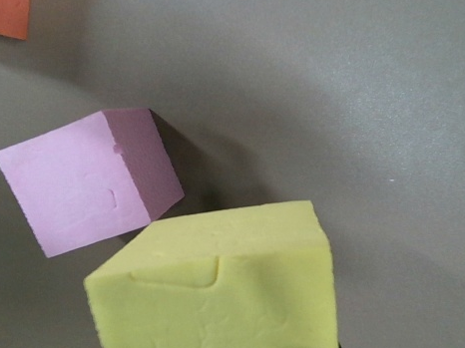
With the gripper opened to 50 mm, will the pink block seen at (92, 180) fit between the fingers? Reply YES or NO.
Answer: NO
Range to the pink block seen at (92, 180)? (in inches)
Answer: 7.4 in
